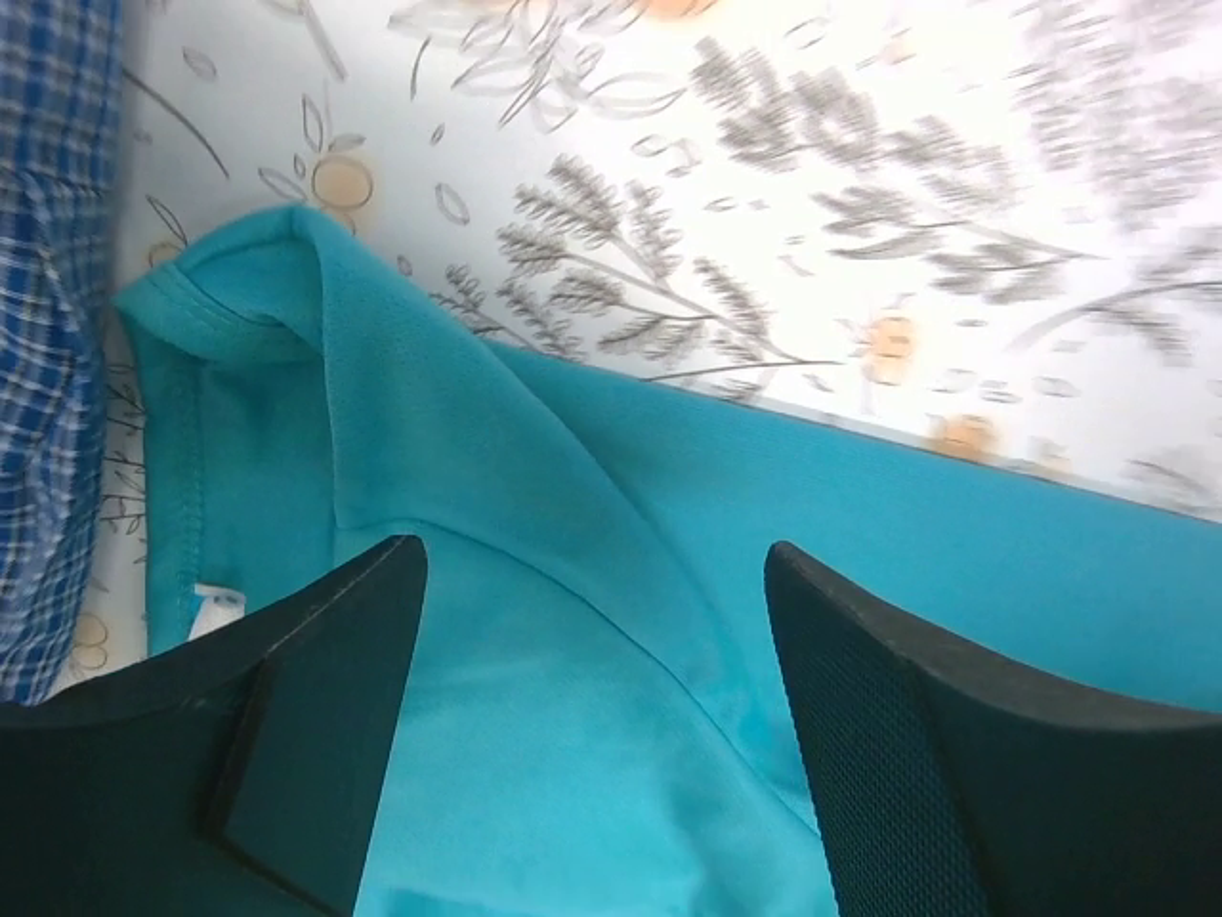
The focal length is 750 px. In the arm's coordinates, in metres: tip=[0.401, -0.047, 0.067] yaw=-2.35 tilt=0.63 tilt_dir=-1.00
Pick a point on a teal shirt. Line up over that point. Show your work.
Teal shirt: pixel (596, 755)
Going straight down, the gripper lands at: (568, 501)
Error right in the picture ≈ 0.008 m
Error up in the picture ≈ -0.076 m
Picture right, in the arm's axes = (cos(yaw), sin(yaw)) = (cos(-2.35), sin(-2.35)) = (-0.703, -0.711)
Picture up, in the arm's axes = (-sin(yaw), cos(yaw)) = (0.711, -0.703)
Move = error right × picture right + error up × picture up = 0.008 × (-0.703, -0.711) + (-0.076) × (0.711, -0.703) = (-0.060, 0.048) m
Target = tip + move = (0.401, -0.047) + (-0.060, 0.048) = (0.341, 0.001) m
Distance to move = √((-0.060)² + 0.048²) = 0.077 m
Lined up to begin with (within 0.02 m)? 0.077 ≥ 0.02, so no
